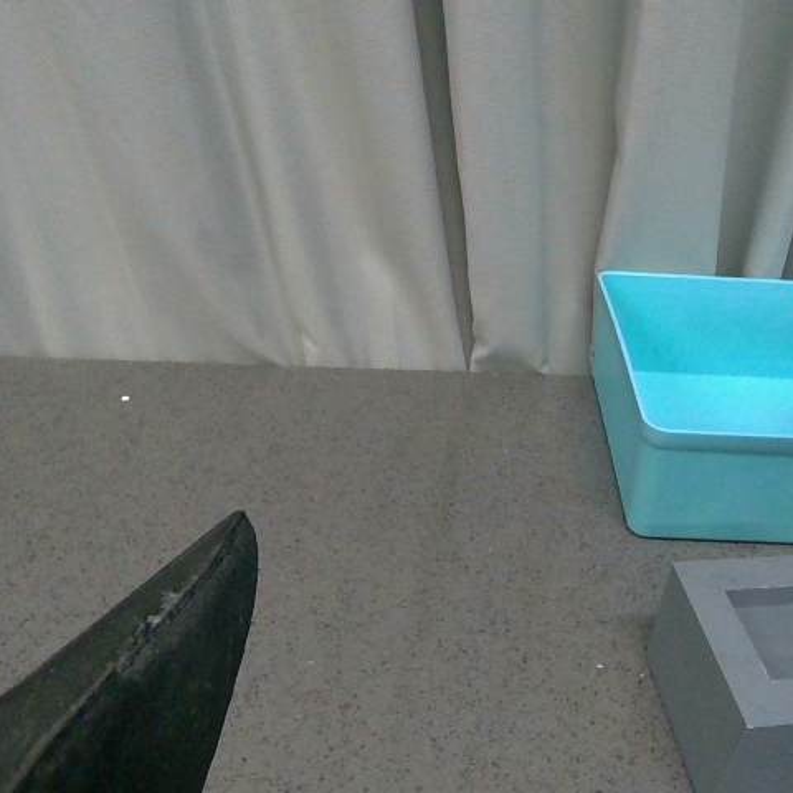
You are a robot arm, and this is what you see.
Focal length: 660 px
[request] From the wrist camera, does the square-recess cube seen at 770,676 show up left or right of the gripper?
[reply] Right
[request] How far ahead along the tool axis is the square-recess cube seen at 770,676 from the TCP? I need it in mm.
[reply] Around 125 mm
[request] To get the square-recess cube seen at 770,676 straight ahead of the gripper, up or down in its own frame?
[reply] Down
